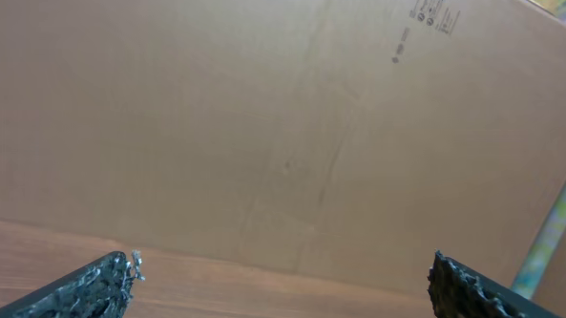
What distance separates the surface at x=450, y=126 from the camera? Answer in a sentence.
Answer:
Looking through the camera, the surface at x=450, y=126 is about 73 centimetres away.
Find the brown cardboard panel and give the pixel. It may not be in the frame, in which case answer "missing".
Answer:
x=265, y=131
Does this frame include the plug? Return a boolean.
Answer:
False
